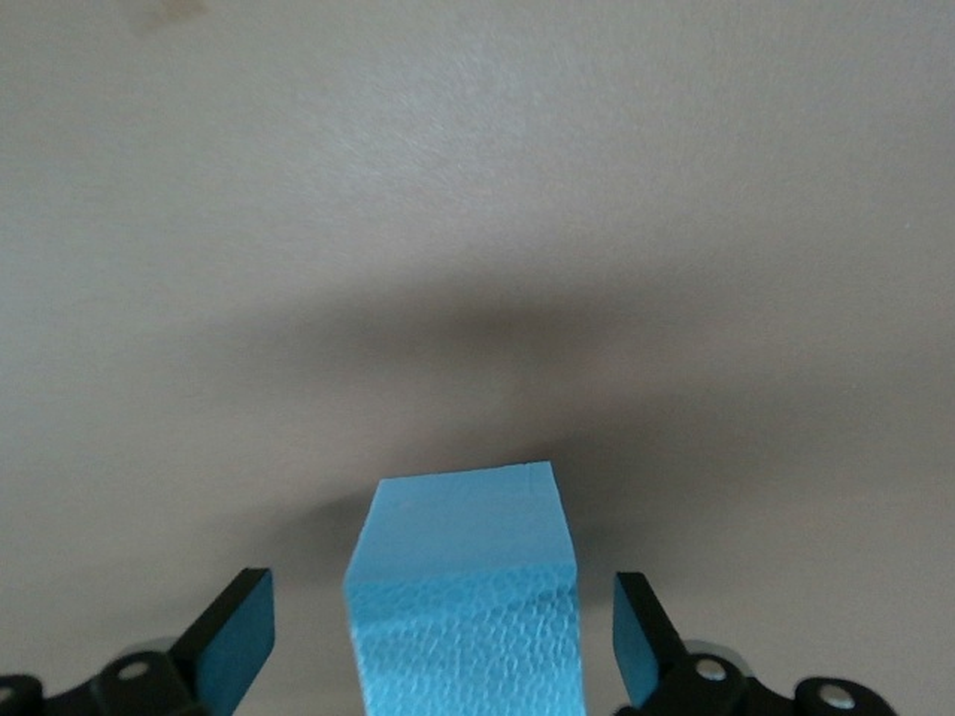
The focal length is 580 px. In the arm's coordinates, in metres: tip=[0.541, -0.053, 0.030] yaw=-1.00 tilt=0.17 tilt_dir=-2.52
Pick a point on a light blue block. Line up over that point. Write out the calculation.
Light blue block: at (463, 570)
Where the gripper would land: (445, 583)
Gap right in the image: about 0.006 m
Gap up in the image: about 0.026 m
Image right, in the arm's axes = (cos(yaw), sin(yaw)) = (cos(-1.00), sin(-1.00)) = (0.540, -0.841)
Image up, in the arm's axes = (-sin(yaw), cos(yaw)) = (0.841, 0.540)
Move = gap right * image right + gap up * image up = 0.006 * (0.540, -0.841) + 0.026 * (0.841, 0.540) = (0.025, 0.009) m
Goal = tip + move = (0.541, -0.053) + (0.025, 0.009) = (0.566, -0.044) m
Length of the move = sqrt(0.025^2 + 0.009^2) = 0.027 m
Lined up to begin with (within 0.02 m)? 0.027 >= 0.02, so no
